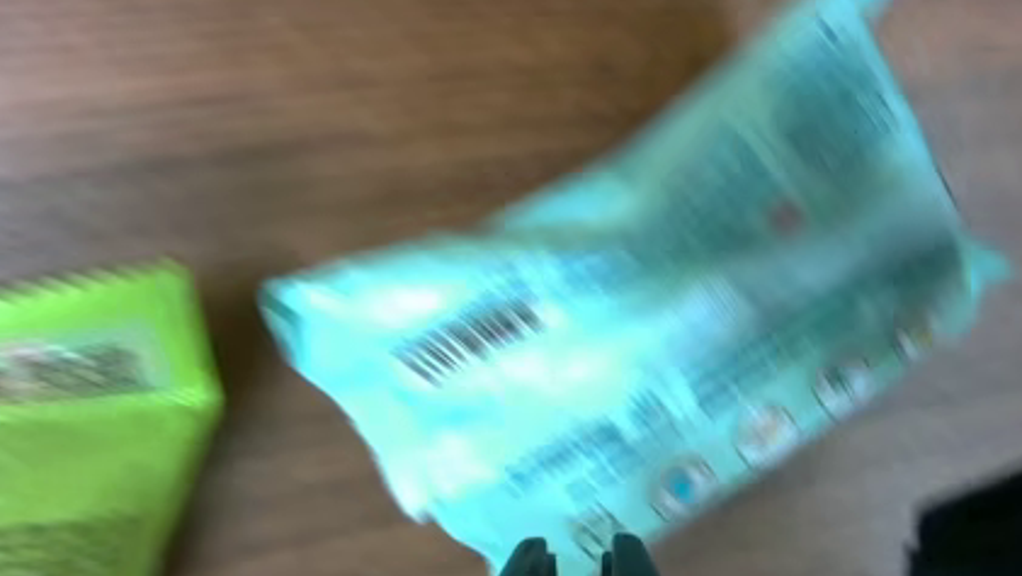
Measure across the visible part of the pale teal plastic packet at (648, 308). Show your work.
True size ≈ 11.5 cm
Edge pixels: (377, 468), (926, 145)
Apparent size = √((926 - 377)² + (468 - 145)²) = 637 px
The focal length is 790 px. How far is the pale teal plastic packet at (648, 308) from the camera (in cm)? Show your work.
Distance from the camera = focal length · true size / apparent size = 790 · 11.5 / 637 = 14.3 cm
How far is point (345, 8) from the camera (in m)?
0.147
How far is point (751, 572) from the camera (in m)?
0.186
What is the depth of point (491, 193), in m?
0.158
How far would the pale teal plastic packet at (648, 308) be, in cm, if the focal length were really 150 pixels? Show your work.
Distance from the camera = focal length · true size / apparent size = 150 · 11.5 / 637 = 2.7 cm
